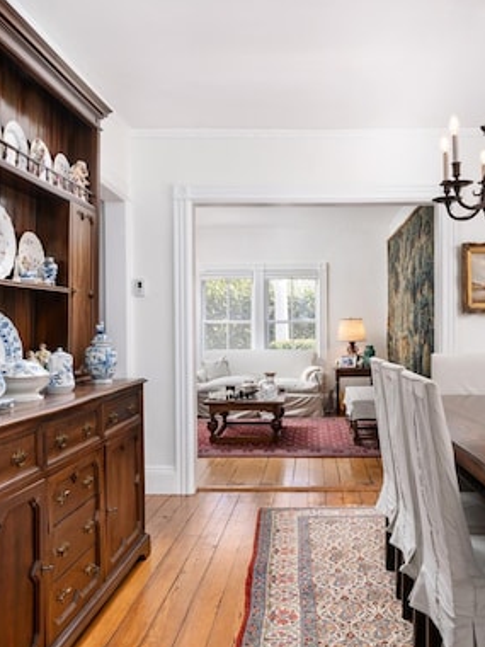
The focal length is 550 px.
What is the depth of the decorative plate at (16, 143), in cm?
232.6
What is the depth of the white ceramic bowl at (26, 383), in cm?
197.4
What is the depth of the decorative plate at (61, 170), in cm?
259.9
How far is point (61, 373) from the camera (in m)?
2.289
